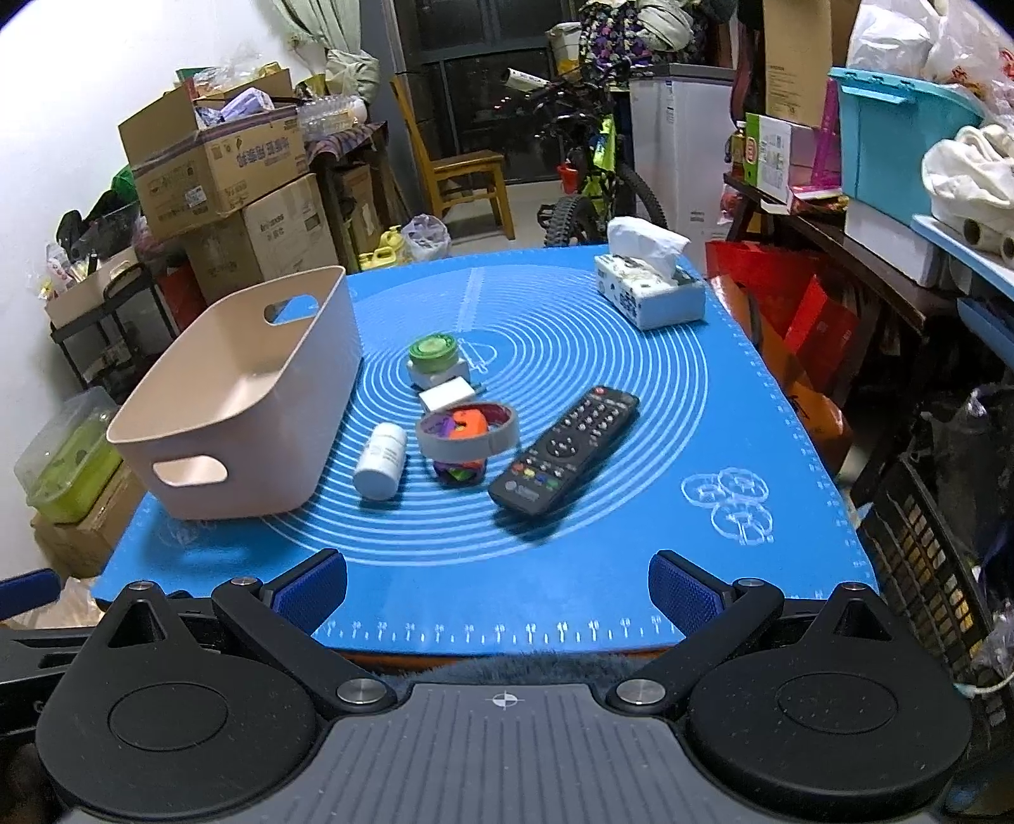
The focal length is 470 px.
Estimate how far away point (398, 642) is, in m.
0.279
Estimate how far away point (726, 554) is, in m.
0.292
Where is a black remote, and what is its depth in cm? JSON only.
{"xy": [537, 482], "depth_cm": 33.7}
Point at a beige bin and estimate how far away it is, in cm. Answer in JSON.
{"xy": [230, 424], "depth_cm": 29.6}
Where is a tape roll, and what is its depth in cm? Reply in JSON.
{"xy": [505, 430], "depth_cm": 36.8}
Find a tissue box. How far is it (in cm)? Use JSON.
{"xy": [653, 302], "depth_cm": 49.2}
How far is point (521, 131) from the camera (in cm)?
279.5
